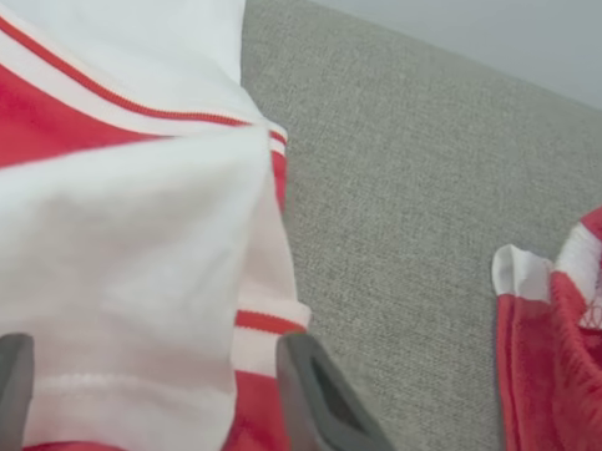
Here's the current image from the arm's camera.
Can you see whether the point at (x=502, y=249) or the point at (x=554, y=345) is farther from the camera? The point at (x=502, y=249)
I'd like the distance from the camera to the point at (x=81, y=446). Roughly 11.8 cm
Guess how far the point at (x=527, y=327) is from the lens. Roughly 18.8 cm
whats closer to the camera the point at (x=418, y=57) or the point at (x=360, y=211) The point at (x=360, y=211)
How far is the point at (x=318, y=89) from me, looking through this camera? Roughly 24.8 cm
